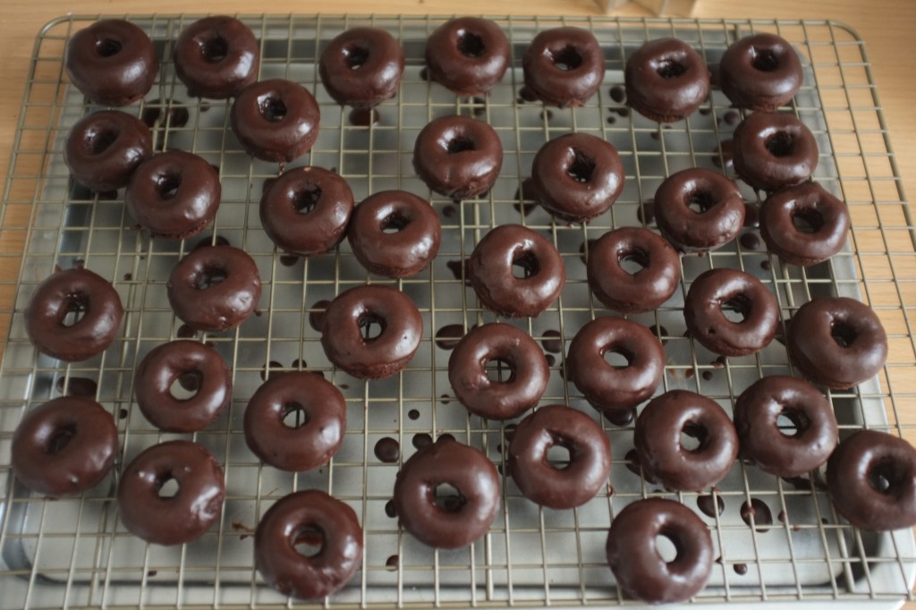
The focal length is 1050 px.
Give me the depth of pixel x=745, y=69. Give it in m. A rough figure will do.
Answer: ~0.58 m
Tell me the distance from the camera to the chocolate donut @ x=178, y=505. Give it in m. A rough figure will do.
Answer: ~0.48 m
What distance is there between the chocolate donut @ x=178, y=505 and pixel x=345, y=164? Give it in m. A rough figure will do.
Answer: ~0.21 m
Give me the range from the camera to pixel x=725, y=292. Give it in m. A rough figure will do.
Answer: ~0.53 m
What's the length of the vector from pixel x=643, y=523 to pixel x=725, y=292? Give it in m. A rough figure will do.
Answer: ~0.13 m
